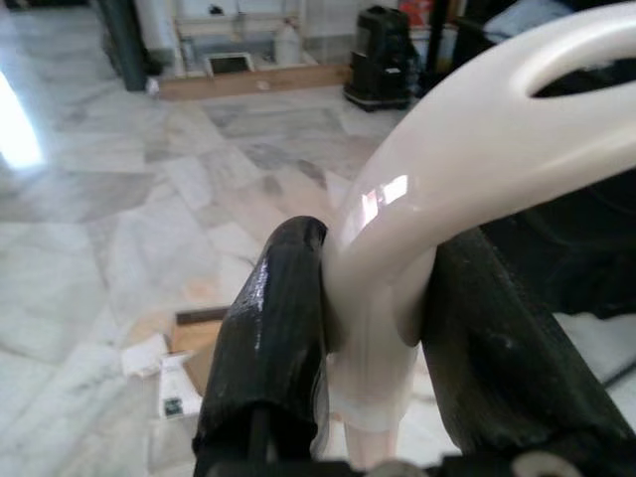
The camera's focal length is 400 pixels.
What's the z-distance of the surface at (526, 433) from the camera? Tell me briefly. The depth is 85 mm.
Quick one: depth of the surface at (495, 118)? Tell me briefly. The surface at (495, 118) sits about 82 mm away.
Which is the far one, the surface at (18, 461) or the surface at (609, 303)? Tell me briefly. The surface at (609, 303) sits farther back.
